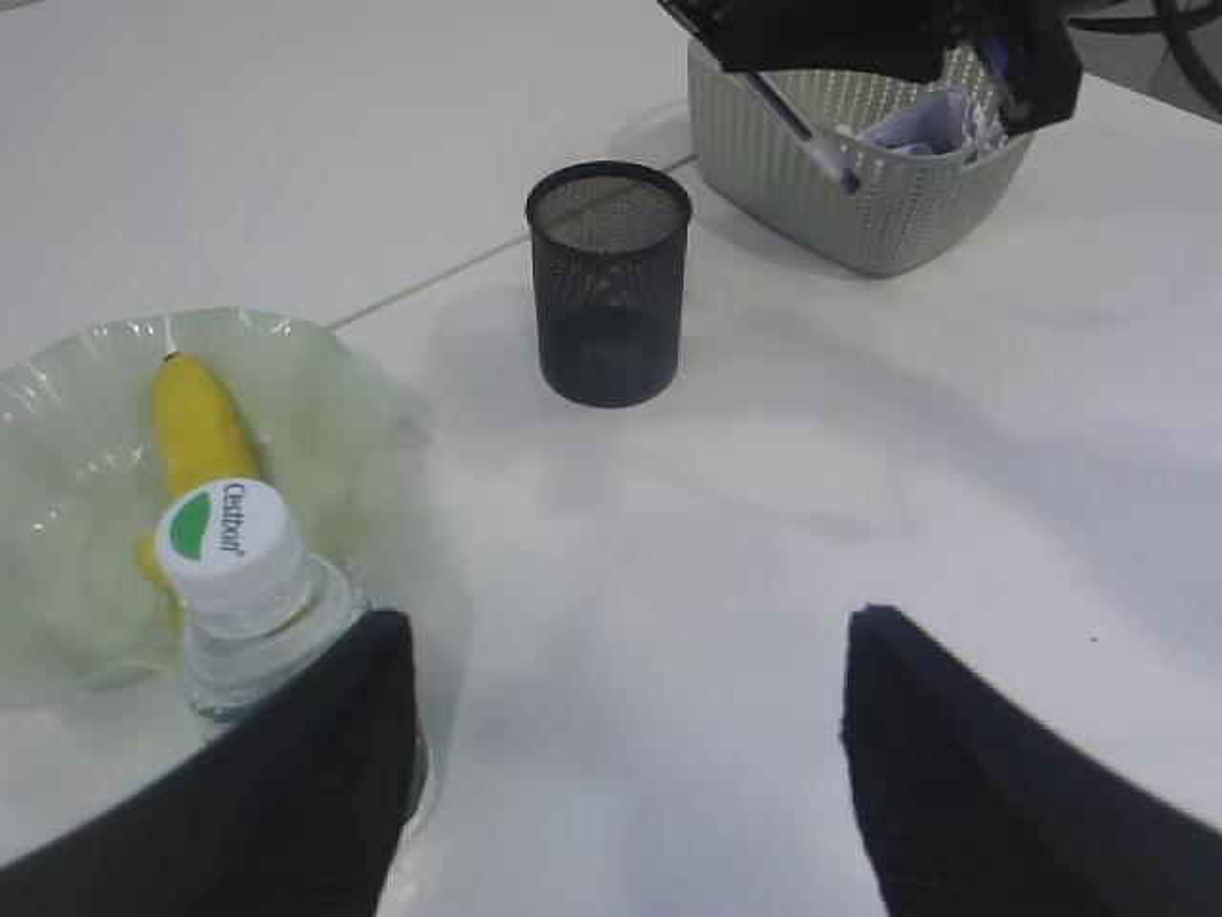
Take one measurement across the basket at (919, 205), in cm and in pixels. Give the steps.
Real size ≈ 20.6 cm
Opposite edges: (698, 155), (1019, 164)
Apparent size = √((1019 - 698)² + (164 - 155)²) = 321 px
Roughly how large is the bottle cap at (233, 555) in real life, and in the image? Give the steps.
Real size ≈ 4.0 cm
Opposite edges: (200, 488), (270, 628)
Apparent size = √((270 - 200)² + (628 - 488)²) = 157 px
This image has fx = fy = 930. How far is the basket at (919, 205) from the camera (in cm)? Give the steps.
Distance = focal length × real size / apparent size = 930 × 20.6 / 321 = 59.7 cm
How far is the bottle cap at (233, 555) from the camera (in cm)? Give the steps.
Distance = focal length × real size / apparent size = 930 × 4.0 / 157 = 23.7 cm
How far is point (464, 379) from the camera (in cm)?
53.3
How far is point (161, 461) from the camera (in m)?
0.476
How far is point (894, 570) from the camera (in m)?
0.441
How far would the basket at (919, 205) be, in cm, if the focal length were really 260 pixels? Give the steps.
Distance = focal length × real size / apparent size = 260 × 20.6 / 321 = 16.7 cm
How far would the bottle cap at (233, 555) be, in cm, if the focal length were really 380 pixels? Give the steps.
Distance = focal length × real size / apparent size = 380 × 4.0 / 157 = 9.7 cm
